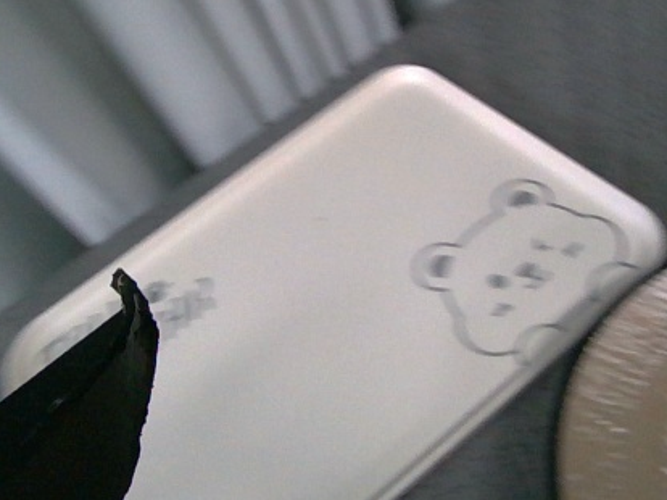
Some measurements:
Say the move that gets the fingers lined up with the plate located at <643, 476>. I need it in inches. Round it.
4 to the right and 6 down
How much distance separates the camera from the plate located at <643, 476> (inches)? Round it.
10
